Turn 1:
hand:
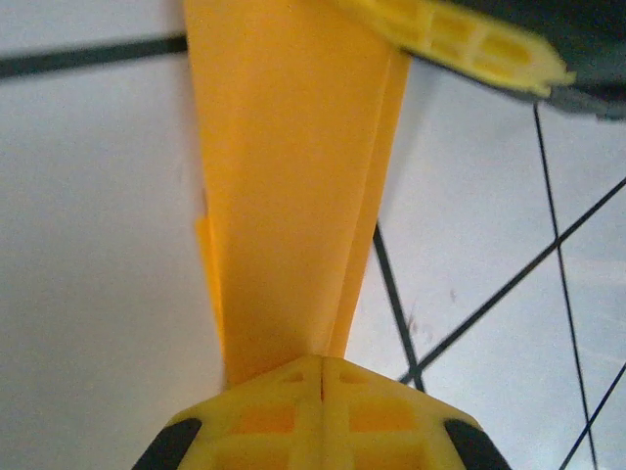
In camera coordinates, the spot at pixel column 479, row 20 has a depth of 6.6cm.
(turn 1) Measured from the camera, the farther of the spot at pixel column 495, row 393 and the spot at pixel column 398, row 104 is the spot at pixel column 495, row 393.
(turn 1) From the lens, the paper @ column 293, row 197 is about 9.1cm away.
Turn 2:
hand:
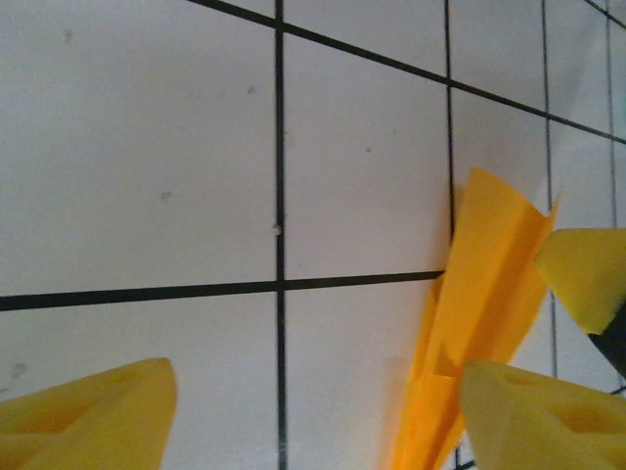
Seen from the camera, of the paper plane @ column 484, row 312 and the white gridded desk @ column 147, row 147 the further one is the paper plane.
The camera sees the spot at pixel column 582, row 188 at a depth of 27.9cm.
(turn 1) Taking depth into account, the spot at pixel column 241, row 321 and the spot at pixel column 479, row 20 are 7.3cm apart.
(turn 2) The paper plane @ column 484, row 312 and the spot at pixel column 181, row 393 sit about 15.8cm from each other.
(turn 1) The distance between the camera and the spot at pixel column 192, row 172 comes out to 7.8cm.
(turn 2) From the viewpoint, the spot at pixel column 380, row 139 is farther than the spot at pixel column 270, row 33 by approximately 2.8cm.
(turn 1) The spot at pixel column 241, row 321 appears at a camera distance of 8.4cm.
